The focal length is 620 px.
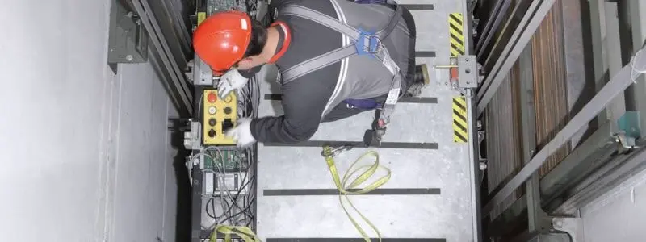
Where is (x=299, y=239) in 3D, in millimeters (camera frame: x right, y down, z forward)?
(-159, 824, 4262)

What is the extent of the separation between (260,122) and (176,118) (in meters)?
1.33

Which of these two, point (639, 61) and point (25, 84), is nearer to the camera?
point (25, 84)

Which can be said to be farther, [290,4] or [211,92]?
[211,92]

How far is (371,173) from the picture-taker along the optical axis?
432 cm

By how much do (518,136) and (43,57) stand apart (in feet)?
10.5

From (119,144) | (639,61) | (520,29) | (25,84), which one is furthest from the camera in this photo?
(520,29)

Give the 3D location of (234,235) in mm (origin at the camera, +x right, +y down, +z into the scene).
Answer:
(-629, 813, 4383)

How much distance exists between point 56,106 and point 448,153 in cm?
289

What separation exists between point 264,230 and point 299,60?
151cm

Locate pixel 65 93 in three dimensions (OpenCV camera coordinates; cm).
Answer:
(-100, -11, 240)

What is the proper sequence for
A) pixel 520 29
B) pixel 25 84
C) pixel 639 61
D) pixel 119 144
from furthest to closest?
1. pixel 520 29
2. pixel 119 144
3. pixel 639 61
4. pixel 25 84

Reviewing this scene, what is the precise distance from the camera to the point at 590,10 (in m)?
3.30

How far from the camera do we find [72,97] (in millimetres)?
2475

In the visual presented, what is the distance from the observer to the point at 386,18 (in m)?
3.69

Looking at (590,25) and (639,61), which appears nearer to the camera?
(639,61)

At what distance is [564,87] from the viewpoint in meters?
3.55

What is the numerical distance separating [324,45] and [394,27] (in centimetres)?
61

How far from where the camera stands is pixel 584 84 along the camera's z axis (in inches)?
135

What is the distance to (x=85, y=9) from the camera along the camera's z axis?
2.66 meters

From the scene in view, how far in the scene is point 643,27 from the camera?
2738 mm

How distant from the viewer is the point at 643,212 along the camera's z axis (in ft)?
9.09

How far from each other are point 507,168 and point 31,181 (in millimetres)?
3385
